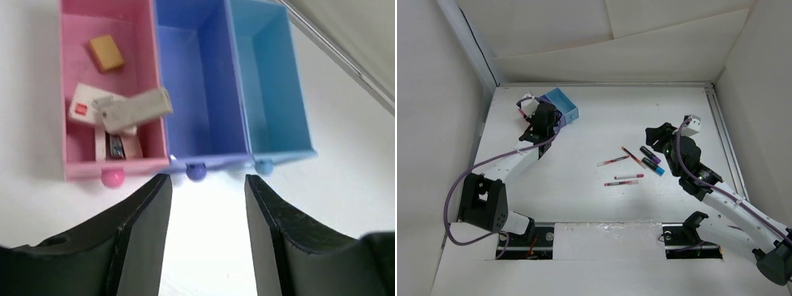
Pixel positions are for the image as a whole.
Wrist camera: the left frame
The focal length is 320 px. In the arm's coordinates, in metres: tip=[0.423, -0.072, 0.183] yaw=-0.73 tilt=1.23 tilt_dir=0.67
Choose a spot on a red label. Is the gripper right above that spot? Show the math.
Red label: at (82, 105)
Spot straight below the gripper: (134, 211)
Error right in the picture: about -0.057 m
Error up in the picture: about 0.077 m
Picture right, in the arm's axes = (cos(yaw), sin(yaw)) = (cos(-0.73), sin(-0.73)) = (0.745, -0.667)
Picture up, in the arm's axes = (-sin(yaw), cos(yaw)) = (0.667, 0.745)
Move = error right * picture right + error up * picture up = -0.057 * (0.745, -0.667) + 0.077 * (0.667, 0.745) = (0.009, 0.095) m
New position = tip + move = (0.423, -0.072) + (0.009, 0.095) = (0.432, 0.023) m
Length of the move = sqrt(0.009^2 + 0.095^2) = 0.095 m
Lined up (within 0.02 m)? 0.095 >= 0.02, so no
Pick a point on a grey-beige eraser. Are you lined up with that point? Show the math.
Grey-beige eraser: at (137, 108)
Spot straight below the gripper: (134, 211)
Error right in the picture: about -0.017 m
Error up in the picture: about 0.070 m
Picture right, in the arm's axes = (cos(yaw), sin(yaw)) = (cos(-0.73), sin(-0.73)) = (0.745, -0.667)
Picture up, in the arm's axes = (-sin(yaw), cos(yaw)) = (0.667, 0.745)
Move = error right * picture right + error up * picture up = -0.017 * (0.745, -0.667) + 0.070 * (0.667, 0.745) = (0.034, 0.063) m
New position = tip + move = (0.423, -0.072) + (0.034, 0.063) = (0.457, -0.009) m
Length of the move = sqrt(0.034^2 + 0.063^2) = 0.072 m
Lined up (within 0.02 m)? 0.072 >= 0.02, so no
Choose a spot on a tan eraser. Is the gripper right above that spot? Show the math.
Tan eraser: at (106, 52)
Spot straight below the gripper: (134, 211)
Error right in the picture: about -0.042 m
Error up in the picture: about 0.145 m
Picture right, in the arm's axes = (cos(yaw), sin(yaw)) = (cos(-0.73), sin(-0.73)) = (0.745, -0.667)
Picture up, in the arm's axes = (-sin(yaw), cos(yaw)) = (0.667, 0.745)
Move = error right * picture right + error up * picture up = -0.042 * (0.745, -0.667) + 0.145 * (0.667, 0.745) = (0.065, 0.136) m
New position = tip + move = (0.423, -0.072) + (0.065, 0.136) = (0.488, 0.064) m
Length of the move = sqrt(0.065^2 + 0.136^2) = 0.151 m
Lined up (within 0.02 m)? 0.151 >= 0.02, so no
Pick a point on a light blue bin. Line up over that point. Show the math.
Light blue bin: at (271, 76)
Spot straight below the gripper: (134, 211)
Error right in the picture: about 0.138 m
Error up in the picture: about 0.155 m
Picture right, in the arm's axes = (cos(yaw), sin(yaw)) = (cos(-0.73), sin(-0.73)) = (0.745, -0.667)
Picture up, in the arm's axes = (-sin(yaw), cos(yaw)) = (0.667, 0.745)
Move = error right * picture right + error up * picture up = 0.138 * (0.745, -0.667) + 0.155 * (0.667, 0.745) = (0.206, 0.023) m
New position = tip + move = (0.423, -0.072) + (0.206, 0.023) = (0.629, -0.049) m
Length of the move = sqrt(0.206^2 + 0.023^2) = 0.207 m
Lined up before the move (within 0.02 m)? 0.207 >= 0.02, so no
